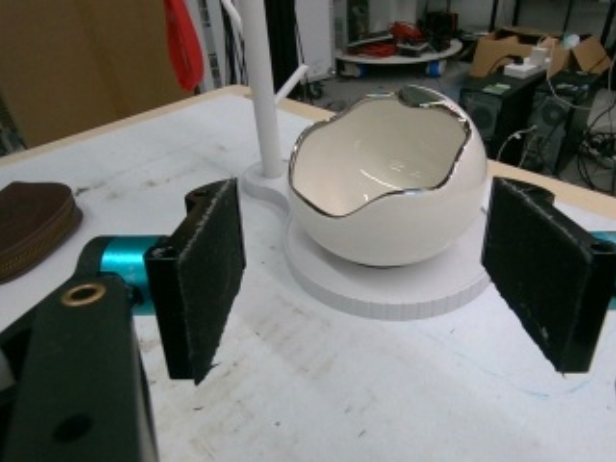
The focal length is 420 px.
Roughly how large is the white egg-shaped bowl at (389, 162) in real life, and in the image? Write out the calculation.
Real size ≈ 12.2 cm
Edges: (291, 204), (484, 156)
Size in pixels = √((484 - 291)² + (204 - 156)²) = 199 px
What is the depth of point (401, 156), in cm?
32.1
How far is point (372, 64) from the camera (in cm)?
295.2
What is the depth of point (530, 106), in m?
1.61
